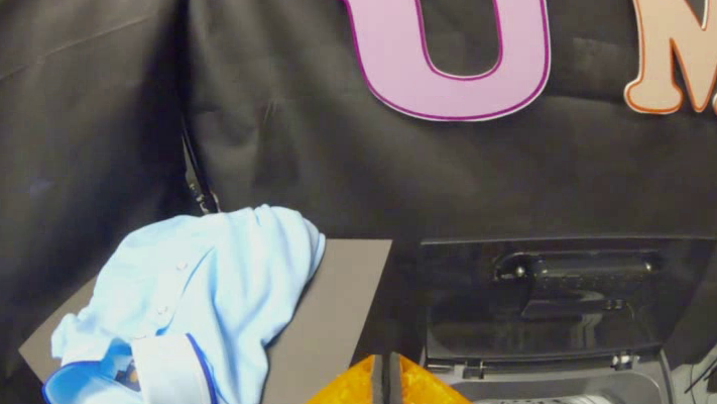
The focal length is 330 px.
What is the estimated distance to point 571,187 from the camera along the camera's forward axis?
0.437 meters

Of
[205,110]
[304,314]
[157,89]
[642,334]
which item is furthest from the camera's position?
[205,110]

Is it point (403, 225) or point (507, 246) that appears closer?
point (507, 246)

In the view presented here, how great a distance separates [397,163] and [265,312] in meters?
0.369

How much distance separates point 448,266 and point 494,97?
0.903ft

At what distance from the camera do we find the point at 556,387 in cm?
30.2

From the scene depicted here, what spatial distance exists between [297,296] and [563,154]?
422mm

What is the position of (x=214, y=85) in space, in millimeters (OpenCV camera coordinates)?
(-255, -237, 509)

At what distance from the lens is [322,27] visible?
44.0 cm

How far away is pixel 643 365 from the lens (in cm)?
26.8

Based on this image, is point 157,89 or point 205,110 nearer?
point 157,89

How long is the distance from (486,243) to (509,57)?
0.287 metres

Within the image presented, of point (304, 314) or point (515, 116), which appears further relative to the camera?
point (515, 116)

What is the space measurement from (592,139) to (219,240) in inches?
19.59

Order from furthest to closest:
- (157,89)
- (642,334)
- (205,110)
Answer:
(205,110) → (157,89) → (642,334)

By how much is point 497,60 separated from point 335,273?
1.211 feet

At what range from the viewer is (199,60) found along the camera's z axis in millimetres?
485

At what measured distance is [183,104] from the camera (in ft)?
1.719

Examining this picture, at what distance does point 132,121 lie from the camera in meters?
0.403

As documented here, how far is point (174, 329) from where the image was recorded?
0.189 m

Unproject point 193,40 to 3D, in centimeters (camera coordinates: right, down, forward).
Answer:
(-29.8, -33.1, 46.5)

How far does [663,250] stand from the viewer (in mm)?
234

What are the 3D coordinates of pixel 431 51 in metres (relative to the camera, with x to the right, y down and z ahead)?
(0.094, -0.244, 0.410)
